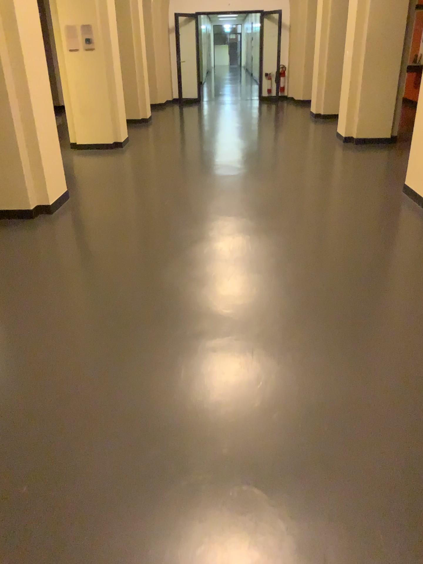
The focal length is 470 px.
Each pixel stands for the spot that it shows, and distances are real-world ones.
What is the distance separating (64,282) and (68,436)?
148 centimetres

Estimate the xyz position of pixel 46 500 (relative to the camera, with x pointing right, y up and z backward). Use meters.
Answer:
(-0.57, -0.77, -1.61)

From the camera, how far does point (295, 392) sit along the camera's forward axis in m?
2.09

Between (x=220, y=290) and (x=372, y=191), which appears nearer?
(x=220, y=290)

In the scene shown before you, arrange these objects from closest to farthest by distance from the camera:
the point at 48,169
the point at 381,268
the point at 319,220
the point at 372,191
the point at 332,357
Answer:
1. the point at 332,357
2. the point at 381,268
3. the point at 319,220
4. the point at 48,169
5. the point at 372,191

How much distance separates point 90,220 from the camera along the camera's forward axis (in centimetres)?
427

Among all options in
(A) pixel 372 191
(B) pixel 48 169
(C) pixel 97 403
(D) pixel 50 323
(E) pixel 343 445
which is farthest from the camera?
(A) pixel 372 191

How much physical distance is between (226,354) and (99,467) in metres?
0.86

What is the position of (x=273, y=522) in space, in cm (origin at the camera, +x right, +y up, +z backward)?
(20, -80, -152)

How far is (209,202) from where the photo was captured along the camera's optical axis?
4637 millimetres

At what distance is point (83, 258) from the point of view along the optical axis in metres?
3.51

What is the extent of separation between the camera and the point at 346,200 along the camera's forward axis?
180 inches

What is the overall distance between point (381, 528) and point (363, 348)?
101 cm

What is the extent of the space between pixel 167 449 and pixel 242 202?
3.18 meters

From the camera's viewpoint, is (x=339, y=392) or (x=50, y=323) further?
(x=50, y=323)

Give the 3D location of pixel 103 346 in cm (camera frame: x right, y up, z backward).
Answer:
(-56, -37, -246)

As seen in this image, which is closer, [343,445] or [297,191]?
[343,445]

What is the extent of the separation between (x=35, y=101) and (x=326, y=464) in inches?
152

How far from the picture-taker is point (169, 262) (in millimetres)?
3395

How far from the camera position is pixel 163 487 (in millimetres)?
1646

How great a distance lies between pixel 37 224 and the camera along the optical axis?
13.9ft

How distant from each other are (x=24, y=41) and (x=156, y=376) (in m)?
3.23

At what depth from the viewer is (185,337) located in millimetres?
2514
